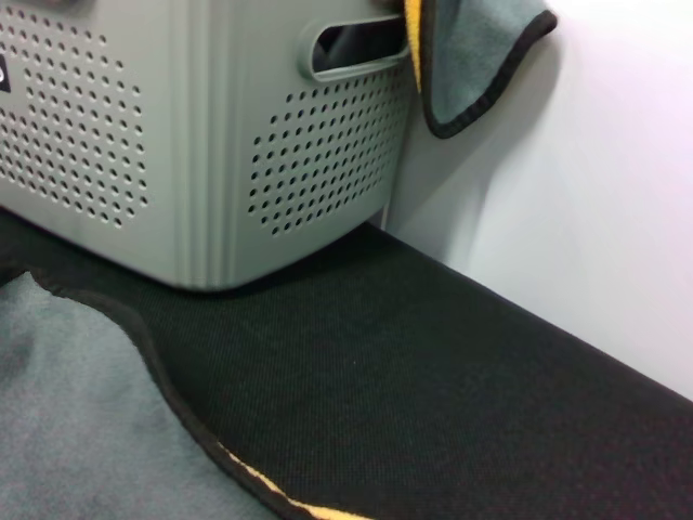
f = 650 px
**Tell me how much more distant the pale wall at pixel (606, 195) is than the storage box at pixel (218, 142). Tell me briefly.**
The pale wall at pixel (606, 195) is 7.6 cm farther back.

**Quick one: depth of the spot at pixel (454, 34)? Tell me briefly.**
About 41.8 cm from the camera.

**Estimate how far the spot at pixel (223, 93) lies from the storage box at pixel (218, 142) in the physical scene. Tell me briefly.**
approx 2.6 cm

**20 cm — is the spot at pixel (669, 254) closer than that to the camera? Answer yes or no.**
no

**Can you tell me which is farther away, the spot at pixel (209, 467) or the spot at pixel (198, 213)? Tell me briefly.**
Farther: the spot at pixel (198, 213)

